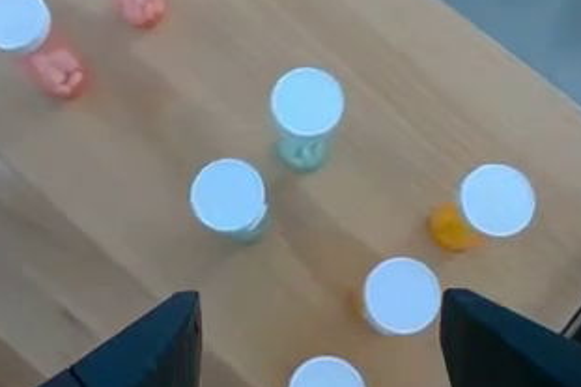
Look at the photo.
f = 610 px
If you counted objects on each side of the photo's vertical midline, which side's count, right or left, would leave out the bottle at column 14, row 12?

Right.

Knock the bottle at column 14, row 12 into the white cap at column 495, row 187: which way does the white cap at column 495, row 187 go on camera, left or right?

Right.

